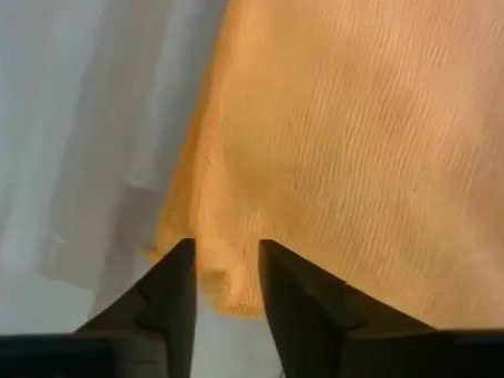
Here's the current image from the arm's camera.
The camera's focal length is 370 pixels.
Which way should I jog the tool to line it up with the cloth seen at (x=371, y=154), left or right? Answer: right
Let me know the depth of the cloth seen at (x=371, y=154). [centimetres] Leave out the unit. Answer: 13.9
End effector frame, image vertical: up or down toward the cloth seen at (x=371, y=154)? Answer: up
